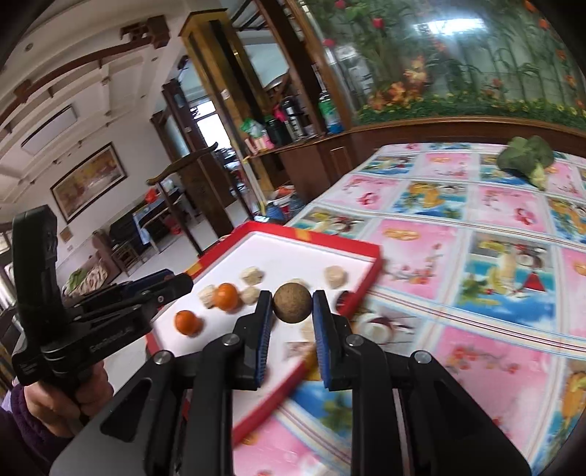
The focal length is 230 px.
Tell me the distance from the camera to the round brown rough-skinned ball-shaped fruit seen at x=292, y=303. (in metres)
The distance between the lens and the round brown rough-skinned ball-shaped fruit seen at x=292, y=303 is 0.11 meters.
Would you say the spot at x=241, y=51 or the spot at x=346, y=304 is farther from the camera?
For the spot at x=241, y=51 versus the spot at x=346, y=304, the deeper object is the spot at x=241, y=51.
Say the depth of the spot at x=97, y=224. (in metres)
Relative to the camera, the spot at x=97, y=224 sits at a depth of 3.33 meters.
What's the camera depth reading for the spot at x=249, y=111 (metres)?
The distance from the camera to the spot at x=249, y=111 is 1.83 meters.
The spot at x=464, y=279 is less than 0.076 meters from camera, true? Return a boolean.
false
